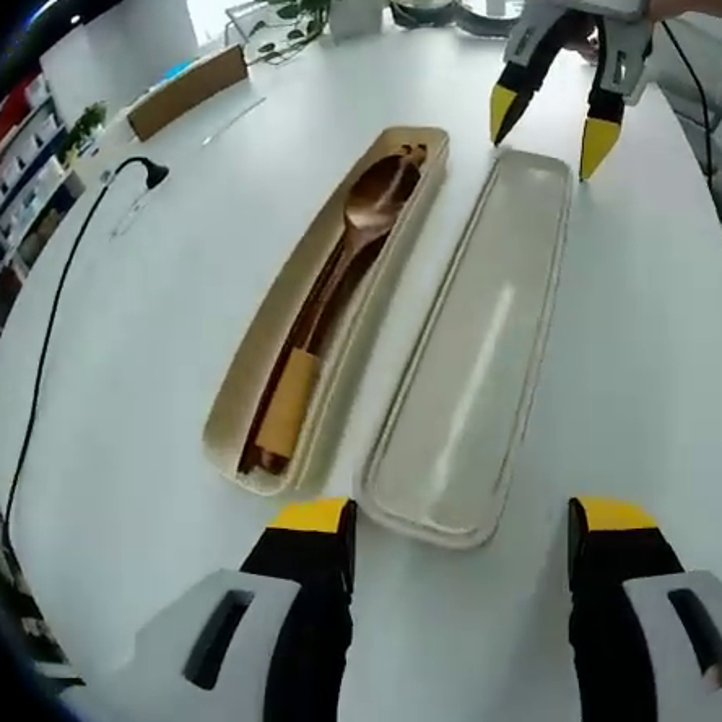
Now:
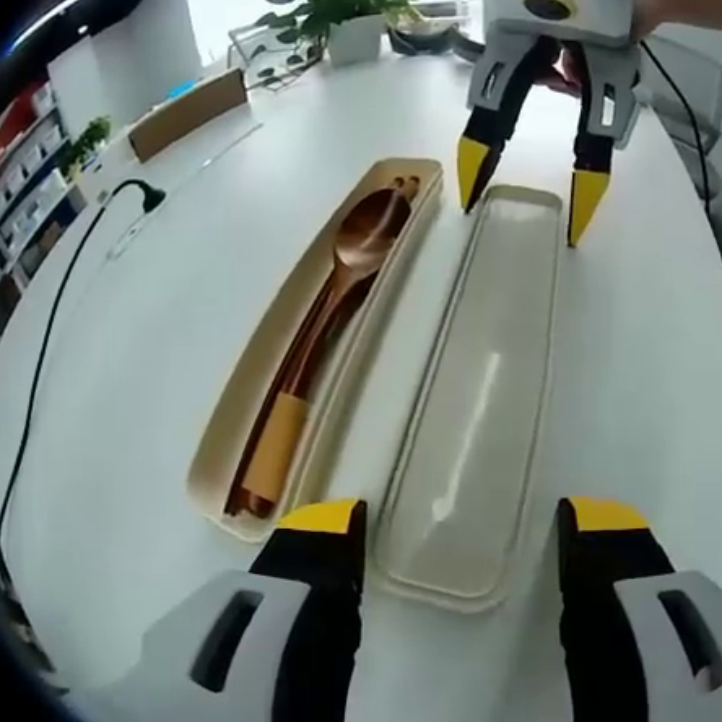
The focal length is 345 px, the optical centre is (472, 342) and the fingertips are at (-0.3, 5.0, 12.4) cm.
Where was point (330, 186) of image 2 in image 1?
[335, 159]
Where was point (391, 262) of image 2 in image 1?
[400, 225]
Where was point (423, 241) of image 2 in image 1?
[431, 205]
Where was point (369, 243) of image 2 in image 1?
[380, 205]
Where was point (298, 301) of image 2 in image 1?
[310, 263]
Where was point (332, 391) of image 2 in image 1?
[345, 347]
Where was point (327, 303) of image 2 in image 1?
[339, 263]
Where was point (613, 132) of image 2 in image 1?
[624, 89]
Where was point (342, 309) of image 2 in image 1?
[353, 269]
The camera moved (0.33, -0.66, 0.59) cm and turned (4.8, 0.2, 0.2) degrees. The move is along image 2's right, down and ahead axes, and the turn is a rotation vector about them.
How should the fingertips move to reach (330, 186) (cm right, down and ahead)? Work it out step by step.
Same point in image 1: (335, 159)
Lens distortion: too large to triangulate
Depth ≈ 24.2 cm
Right of the camera ≈ -11.5 cm
Down from the camera ≈ -12.7 cm
Offset = (right, down, depth) − fingertips = (-11.5, -12.7, 24.2) − (-0.3, 5.0, 12.4) = (-11.2, -17.7, 11.8) cm
Between the fingers? no
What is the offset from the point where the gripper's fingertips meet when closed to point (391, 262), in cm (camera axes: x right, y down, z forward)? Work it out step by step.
Same point in image 1: (400, 225)
Lens distortion: small
With the camera's turn undone = (400, 225) rotated by (-4.8, -0.2, -0.2) degrees = (400, 257)
Shift in x = 400 − 391 = 9 px, too small to triangulate
Depth ≈ 16.4 cm
Right of the camera ≈ -4.0 cm
Down from the camera ≈ -3.9 cm
Offset = (right, down, depth) − fingertips = (-4.0, -3.9, 16.4) − (-0.3, 5.0, 12.4) = (-3.7, -8.9, 4.0) cm
Between the fingers? no
